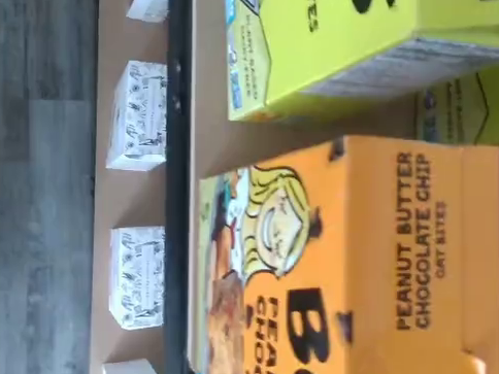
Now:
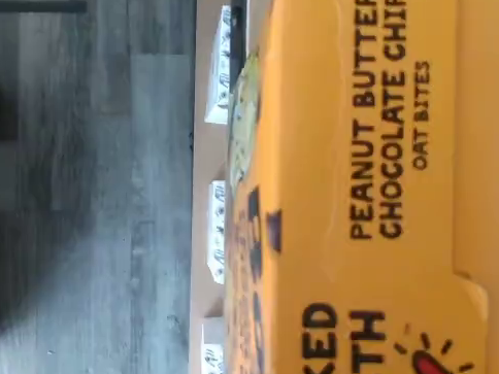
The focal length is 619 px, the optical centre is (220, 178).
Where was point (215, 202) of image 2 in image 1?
[122, 249]
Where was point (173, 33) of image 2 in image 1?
[73, 80]
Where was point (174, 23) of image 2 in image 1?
[74, 70]
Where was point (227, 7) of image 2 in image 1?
[134, 64]
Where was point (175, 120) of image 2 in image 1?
[75, 164]
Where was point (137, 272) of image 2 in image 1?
[33, 319]
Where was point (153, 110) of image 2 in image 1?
[51, 155]
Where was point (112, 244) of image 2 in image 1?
[7, 292]
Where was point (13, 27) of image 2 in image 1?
out of view
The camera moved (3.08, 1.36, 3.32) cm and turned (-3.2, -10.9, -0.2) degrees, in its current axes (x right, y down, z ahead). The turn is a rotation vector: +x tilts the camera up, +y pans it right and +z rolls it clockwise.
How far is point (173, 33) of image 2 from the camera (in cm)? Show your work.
Same point in image 1: (73, 80)
Lens distortion: small
Corrected for the turn = (73, 80) rotated by (3.2, 10.9, 0.2) degrees = (193, 47)
Parallax in x = 193 - 173 = 20 px
Pixels from centre = 193 - 220 = -27 px
Depth = (focal length * move right - pixels from centre * move ahead) / parallax = (619 * 3.08 - (-27) * 3.32) / 20 = (1906.52 - (-89.64)) / 20 = 1996.16 / 20 = 99.8 cm
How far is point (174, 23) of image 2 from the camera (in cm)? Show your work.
Same point in image 1: (74, 70)
Lens distortion: small
Corrected for the turn = (74, 70) rotated by (3.2, 10.9, 0.2) degrees = (194, 37)
Parallax in x = 194 - 174 = 20 px
Pixels from centre = 194 - 220 = -26 px
Depth = (focal length * move right - pixels from centre * move ahead) / parallax = (619 * 3.08 - (-26) * 3.32) / 20 = (1906.52 - (-86.32)) / 20 = 1992.84 / 20 = 99.6 cm
